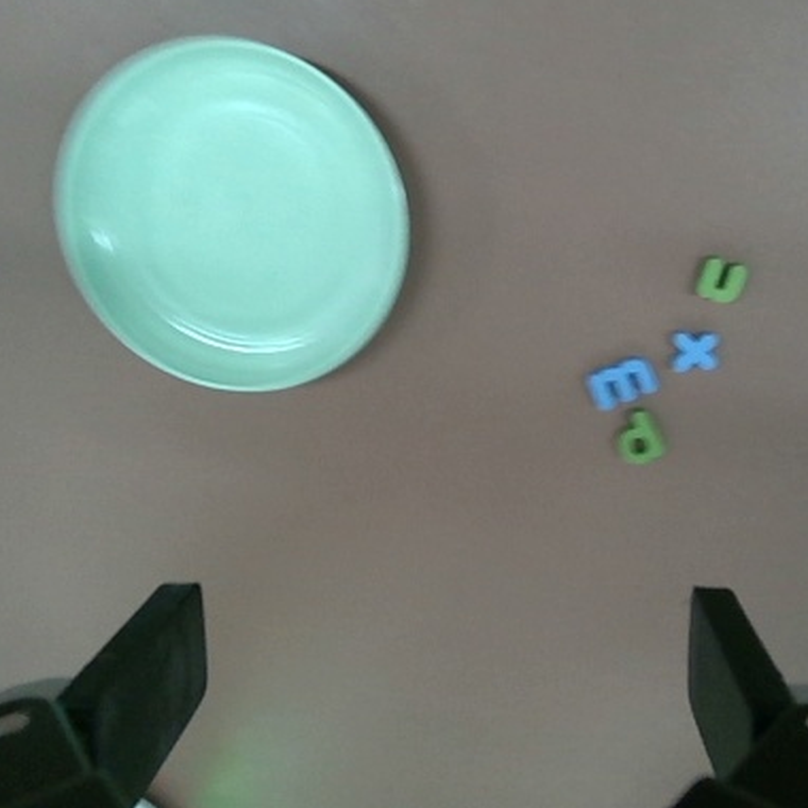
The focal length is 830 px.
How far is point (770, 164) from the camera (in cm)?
46.8
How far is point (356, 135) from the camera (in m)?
0.460
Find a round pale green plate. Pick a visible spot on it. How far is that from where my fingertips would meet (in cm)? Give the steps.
Where the fingertips would meet: pixel (446, 633), depth: about 16.4 cm
Round pale green plate: pixel (232, 228), depth: about 48.7 cm
Forward = object depth - fingertip depth = 48.7 - 16.4 = 32.3 cm
Right of the fingertips: about -14.6 cm
Down from the fingertips: about -11.7 cm
Distance = sqrt(forward^2 + right^2 + down^2) = sqrt(32.3^2 + (-14.6)^2 + (-11.7)^2) = 37.3 cm
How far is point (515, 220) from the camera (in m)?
0.482
